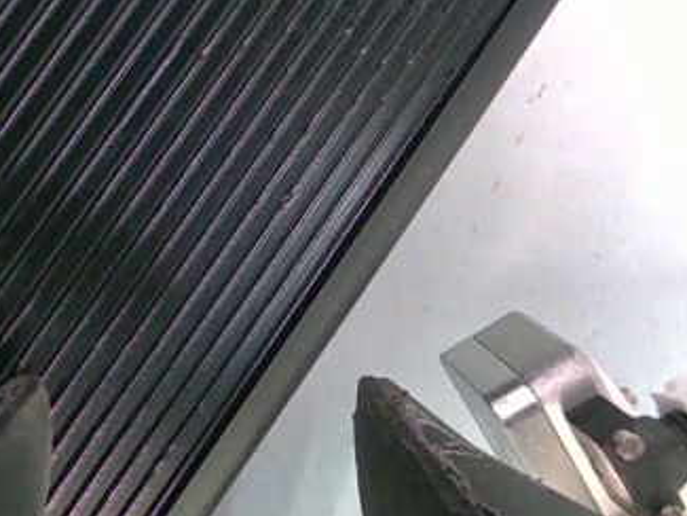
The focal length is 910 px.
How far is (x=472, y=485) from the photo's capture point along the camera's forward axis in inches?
3.85

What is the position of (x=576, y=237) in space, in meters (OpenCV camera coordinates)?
(0.075, -0.006, 0.315)

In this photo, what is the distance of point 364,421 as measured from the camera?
137 millimetres

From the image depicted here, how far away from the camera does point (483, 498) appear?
94 millimetres

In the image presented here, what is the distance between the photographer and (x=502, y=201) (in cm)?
29.0

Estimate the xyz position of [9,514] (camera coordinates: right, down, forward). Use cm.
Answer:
(-4.3, 3.4, 11.2)

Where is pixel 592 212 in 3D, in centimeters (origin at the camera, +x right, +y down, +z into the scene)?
(8.1, -1.5, 31.7)

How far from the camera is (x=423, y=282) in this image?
0.279 meters

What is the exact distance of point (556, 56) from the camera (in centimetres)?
28.8

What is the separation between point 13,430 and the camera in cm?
11.6

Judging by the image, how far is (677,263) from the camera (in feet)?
1.154

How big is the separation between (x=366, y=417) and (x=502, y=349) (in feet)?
0.271

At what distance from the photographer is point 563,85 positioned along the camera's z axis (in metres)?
0.293
